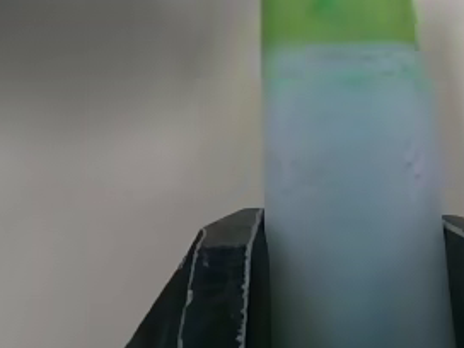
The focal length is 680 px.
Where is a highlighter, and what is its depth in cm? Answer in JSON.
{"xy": [345, 214], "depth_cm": 8.5}
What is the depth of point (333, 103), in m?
0.093
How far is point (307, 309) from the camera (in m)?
0.081
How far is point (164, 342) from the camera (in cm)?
6.5
